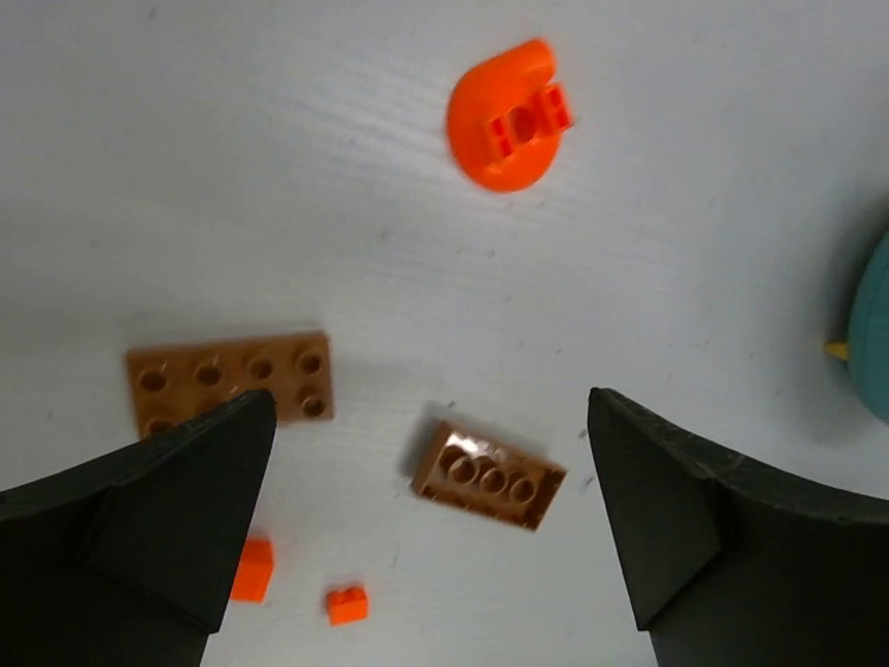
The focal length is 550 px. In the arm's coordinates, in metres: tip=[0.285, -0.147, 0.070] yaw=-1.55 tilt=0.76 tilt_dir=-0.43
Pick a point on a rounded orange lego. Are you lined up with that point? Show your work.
Rounded orange lego: pixel (507, 114)
Going straight down, the gripper lands at: (372, 352)
Error right in the image ≈ 0.047 m
Error up in the image ≈ 0.084 m
Image right, in the arm's axes = (cos(yaw), sin(yaw)) = (cos(-1.55), sin(-1.55)) = (0.021, -1.000)
Image up, in the arm's axes = (-sin(yaw), cos(yaw)) = (1.000, 0.021)
Move = error right · image right + error up · image up = 0.047 · (0.021, -1.000) + 0.084 · (1.000, 0.021) = (0.085, -0.045) m
Goal = tip + move = (0.285, -0.147) + (0.085, -0.045) = (0.370, -0.192) m
Length of the move = √(0.085² + (-0.045)²) = 0.096 m
Lined up (within 0.02 m)? 0.096 ≥ 0.02, so no
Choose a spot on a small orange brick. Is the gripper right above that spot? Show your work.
Small orange brick: pixel (347, 605)
Going straight down, the gripper lands at: (372, 352)
Error right in the image ≈ -0.015 m
Error up in the image ≈ -0.105 m
Image right, in the arm's axes = (cos(yaw), sin(yaw)) = (cos(-1.55), sin(-1.55)) = (0.021, -1.000)
Image up, in the arm's axes = (-sin(yaw), cos(yaw)) = (1.000, 0.021)
Move = error right · image right + error up · image up = -0.015 · (0.021, -1.000) + (-0.105) · (1.000, 0.021) = (-0.105, 0.013) m
Goal = tip + move = (0.285, -0.147) + (-0.105, 0.013) = (0.180, -0.134) m
Length of the move = √((-0.105)² + 0.013²) = 0.106 m
Lined up (within 0.02 m)? 0.106 ≥ 0.02, so no
